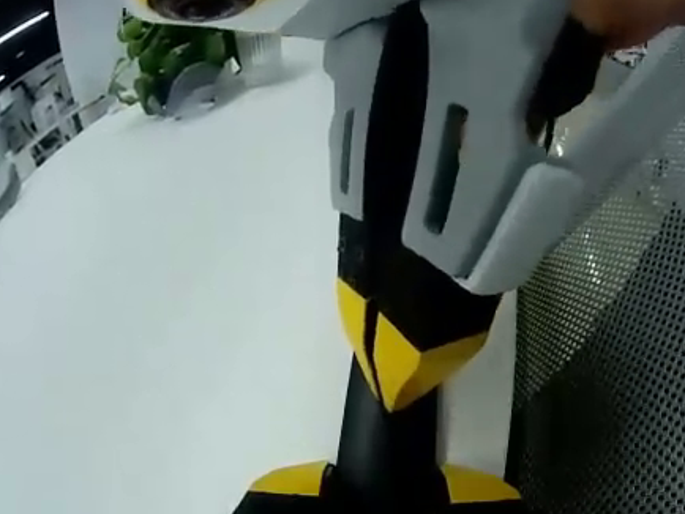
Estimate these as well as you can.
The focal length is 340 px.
Q1. What's the camera's distance to point [479, 387], in cm? A rough figure will do. Spell it out.
A1. thirteen centimetres

Q2. how far behind point [351, 271], depth-wise, is point [229, 358], in cm? A rough figure will do. Spell it out.
A2. five centimetres

Q3. Please compute the straight-line distance between point [348, 319] and point [368, 429]. Measure in cm. A rough figure will do. Spell it out.
A3. four centimetres

Q4. Point [166, 283] and point [368, 429]: which one is nearer to the camera?
A4. point [368, 429]

Q5. How far back from the lens is point [348, 319], in cm? A rough figure will do. Spell it out.
A5. twelve centimetres

Q6. dist point [368, 319] to point [166, 283], in cm? A rough figure will do. Spell it out.
A6. sixteen centimetres

Q7. How far away from the viewer does point [368, 319] sit, in cm? A rough figure will do. Spell it out.
A7. ten centimetres

Q8. Give the 3D distance separating point [479, 387] and point [351, 271]. Measure in cm. A rough figure will do. Spell it out.
A8. eight centimetres

